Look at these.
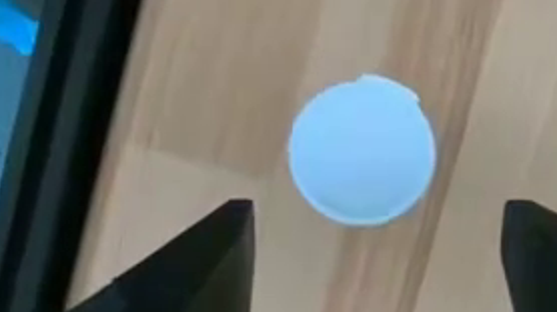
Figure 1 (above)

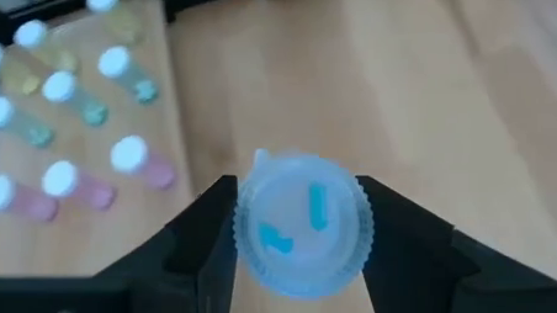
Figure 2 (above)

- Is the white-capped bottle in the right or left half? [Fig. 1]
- Right
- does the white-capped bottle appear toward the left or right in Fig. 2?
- Left
